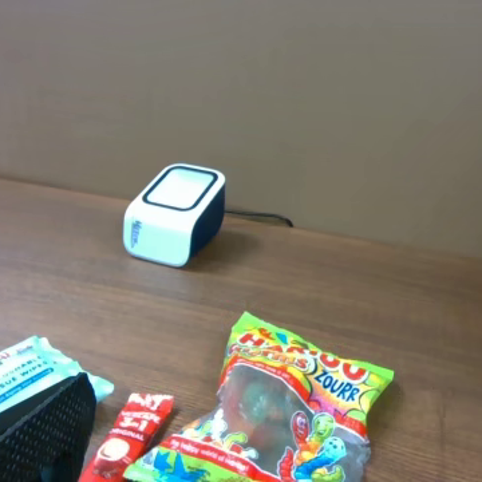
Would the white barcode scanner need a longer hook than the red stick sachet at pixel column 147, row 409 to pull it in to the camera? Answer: yes
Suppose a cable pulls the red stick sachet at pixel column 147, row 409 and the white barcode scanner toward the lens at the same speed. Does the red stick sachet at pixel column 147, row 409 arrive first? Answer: yes
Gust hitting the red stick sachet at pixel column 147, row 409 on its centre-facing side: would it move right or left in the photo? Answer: left
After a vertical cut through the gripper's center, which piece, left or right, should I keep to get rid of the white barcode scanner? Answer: right
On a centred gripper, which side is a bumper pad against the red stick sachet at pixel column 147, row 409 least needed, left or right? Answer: right
